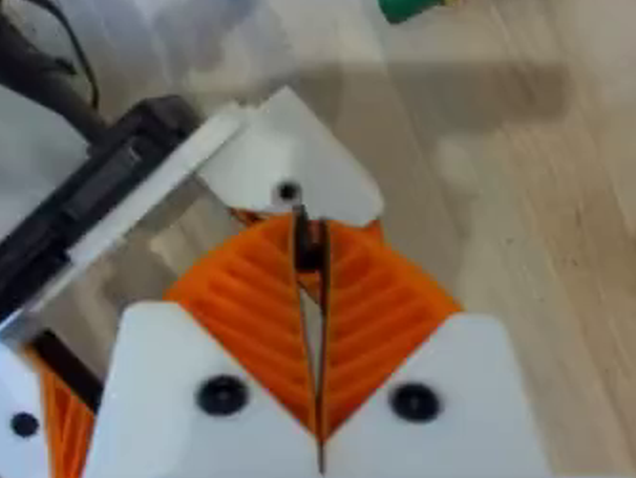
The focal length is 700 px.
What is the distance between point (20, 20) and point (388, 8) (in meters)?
0.21

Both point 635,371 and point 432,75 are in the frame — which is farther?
point 635,371

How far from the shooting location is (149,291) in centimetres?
42.9

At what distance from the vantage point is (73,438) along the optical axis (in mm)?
262

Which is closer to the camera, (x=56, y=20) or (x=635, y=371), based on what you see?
(x=56, y=20)

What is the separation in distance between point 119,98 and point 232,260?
0.26 m

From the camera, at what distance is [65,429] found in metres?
0.26

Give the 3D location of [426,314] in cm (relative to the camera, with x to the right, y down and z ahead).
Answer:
(2.5, 1.7, 16.2)

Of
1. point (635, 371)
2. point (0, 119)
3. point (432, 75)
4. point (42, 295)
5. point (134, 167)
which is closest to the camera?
point (0, 119)

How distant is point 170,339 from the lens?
153 millimetres

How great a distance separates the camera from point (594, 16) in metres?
0.38

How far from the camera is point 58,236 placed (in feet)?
0.74

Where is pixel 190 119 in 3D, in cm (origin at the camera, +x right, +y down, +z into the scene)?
(-4.6, -4.3, 24.9)

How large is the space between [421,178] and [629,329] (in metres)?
0.15

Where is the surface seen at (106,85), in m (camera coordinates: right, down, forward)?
(-0.124, -0.090, 0.403)

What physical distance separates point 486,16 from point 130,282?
0.26 meters

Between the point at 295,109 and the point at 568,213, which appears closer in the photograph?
the point at 295,109

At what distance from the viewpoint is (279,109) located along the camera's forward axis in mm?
225

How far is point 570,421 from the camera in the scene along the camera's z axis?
1.431ft

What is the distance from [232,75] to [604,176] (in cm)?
22.1

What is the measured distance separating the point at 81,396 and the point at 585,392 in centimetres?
30.5

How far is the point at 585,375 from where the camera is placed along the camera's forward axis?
429 millimetres

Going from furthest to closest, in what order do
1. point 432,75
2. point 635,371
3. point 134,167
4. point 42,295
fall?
1. point 635,371
2. point 432,75
3. point 42,295
4. point 134,167
